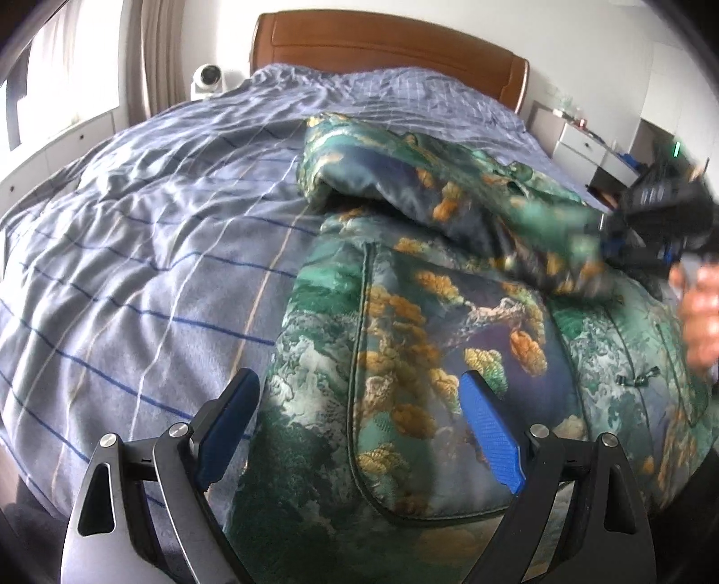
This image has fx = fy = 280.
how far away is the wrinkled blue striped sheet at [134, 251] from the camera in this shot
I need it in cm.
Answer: about 18.2 centimeters
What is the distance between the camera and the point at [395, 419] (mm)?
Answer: about 97 millimeters
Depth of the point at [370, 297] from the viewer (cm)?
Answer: about 13.8 centimeters
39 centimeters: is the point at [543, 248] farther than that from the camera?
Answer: nope
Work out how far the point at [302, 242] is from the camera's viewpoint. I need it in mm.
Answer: about 197 millimeters
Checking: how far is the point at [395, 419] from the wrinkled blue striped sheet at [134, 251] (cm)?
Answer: about 24.2 centimeters
